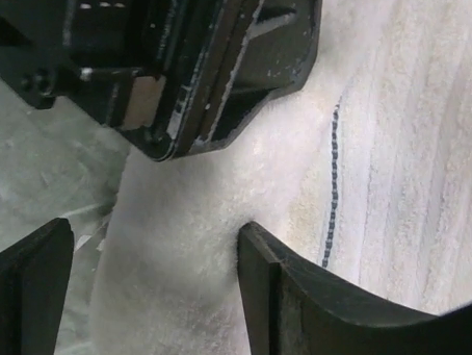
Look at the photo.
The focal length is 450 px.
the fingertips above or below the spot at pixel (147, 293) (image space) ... above
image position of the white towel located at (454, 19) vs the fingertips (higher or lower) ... higher
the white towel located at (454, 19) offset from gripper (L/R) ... right by 0.11 m
